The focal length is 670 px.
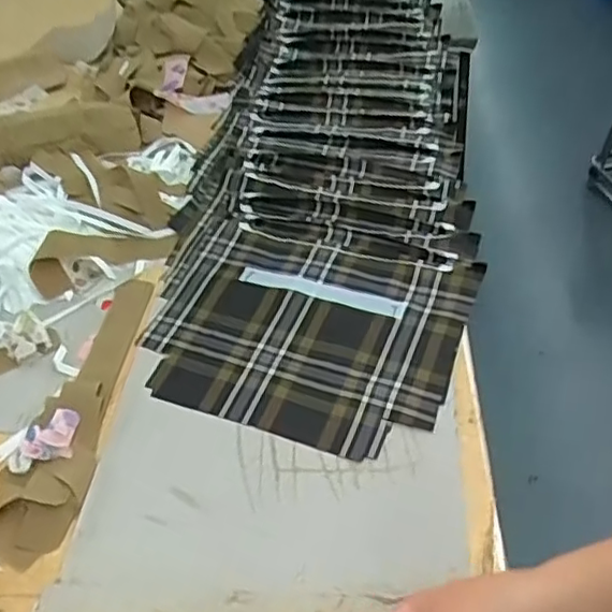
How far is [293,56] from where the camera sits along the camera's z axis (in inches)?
45.97

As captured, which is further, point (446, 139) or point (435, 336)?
point (446, 139)

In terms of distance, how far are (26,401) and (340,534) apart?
36.9 centimetres

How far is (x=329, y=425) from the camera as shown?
68.9cm

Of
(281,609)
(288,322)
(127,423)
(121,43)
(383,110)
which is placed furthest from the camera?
(121,43)

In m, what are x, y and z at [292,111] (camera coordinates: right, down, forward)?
(-0.021, -0.311, 1.059)

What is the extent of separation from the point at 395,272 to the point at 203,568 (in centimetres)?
40.0

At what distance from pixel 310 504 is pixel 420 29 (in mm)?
872

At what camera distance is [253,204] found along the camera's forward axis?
35.78 inches

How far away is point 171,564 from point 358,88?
0.777m

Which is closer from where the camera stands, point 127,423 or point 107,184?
point 127,423

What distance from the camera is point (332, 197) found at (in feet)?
2.984

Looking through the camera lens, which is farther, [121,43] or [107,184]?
[121,43]

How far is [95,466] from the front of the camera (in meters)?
0.665

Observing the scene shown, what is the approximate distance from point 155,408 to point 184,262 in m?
0.222

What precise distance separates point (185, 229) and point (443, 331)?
370mm

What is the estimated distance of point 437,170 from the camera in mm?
926

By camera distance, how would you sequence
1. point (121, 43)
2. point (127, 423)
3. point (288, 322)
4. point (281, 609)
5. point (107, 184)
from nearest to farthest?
point (281, 609) < point (127, 423) < point (288, 322) < point (107, 184) < point (121, 43)

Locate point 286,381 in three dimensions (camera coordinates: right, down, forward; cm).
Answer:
(-2.1, 8.2, 72.8)

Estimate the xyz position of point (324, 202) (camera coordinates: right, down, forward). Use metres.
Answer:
(0.026, -0.140, 0.899)

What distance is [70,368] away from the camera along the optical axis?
0.752 metres

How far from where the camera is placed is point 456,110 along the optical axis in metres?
1.595

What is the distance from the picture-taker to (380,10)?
4.055 feet
